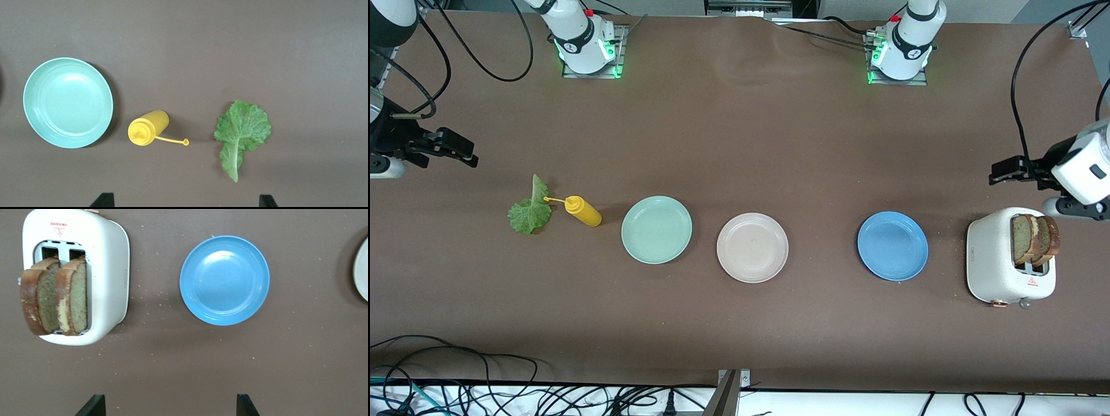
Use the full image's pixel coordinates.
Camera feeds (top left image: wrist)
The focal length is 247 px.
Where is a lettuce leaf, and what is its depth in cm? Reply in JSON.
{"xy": [242, 133], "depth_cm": 53.4}
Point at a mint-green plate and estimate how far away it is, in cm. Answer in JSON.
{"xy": [67, 102], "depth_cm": 55.0}
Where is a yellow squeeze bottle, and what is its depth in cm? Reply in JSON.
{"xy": [147, 128], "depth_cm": 40.7}
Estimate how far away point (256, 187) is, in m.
0.57
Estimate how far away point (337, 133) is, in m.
0.55
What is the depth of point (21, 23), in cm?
53.8
